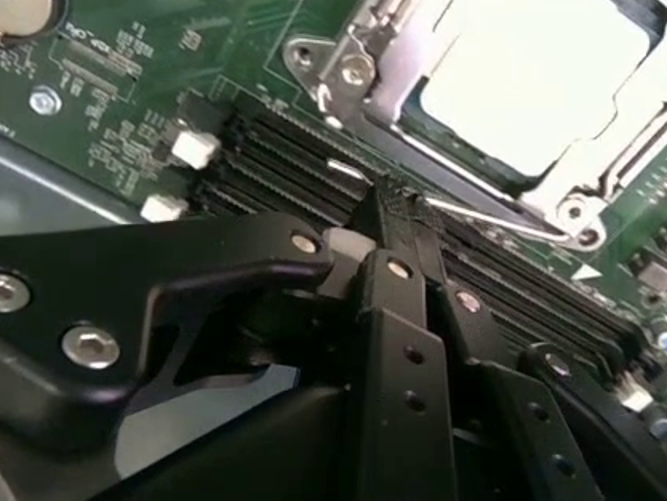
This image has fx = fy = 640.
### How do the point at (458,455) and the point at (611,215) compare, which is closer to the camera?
point at (458,455)

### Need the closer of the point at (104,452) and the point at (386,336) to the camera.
point at (104,452)

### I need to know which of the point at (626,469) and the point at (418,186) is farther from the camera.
point at (418,186)

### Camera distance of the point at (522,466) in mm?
80

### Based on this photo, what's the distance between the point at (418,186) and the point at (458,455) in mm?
99

